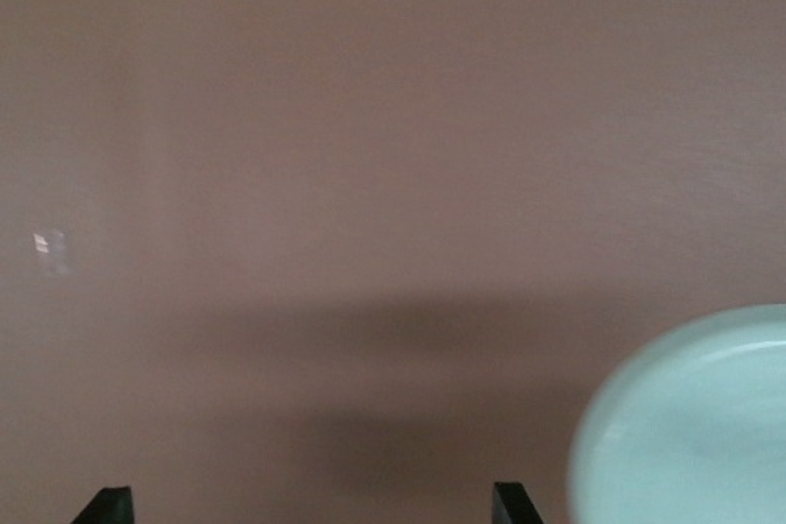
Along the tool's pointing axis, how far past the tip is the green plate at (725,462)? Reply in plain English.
Along the gripper's pointing direction, the green plate at (725,462) lies ahead of the fingertips by 10.1 cm.
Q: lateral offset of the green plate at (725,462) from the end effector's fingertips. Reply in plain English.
The side offset from the fingertips to the green plate at (725,462) works out to 17.6 cm right.
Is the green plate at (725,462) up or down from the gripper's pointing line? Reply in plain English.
In the gripper's own frame, pointing straight at the green plate at (725,462) requires the gripper to move down.
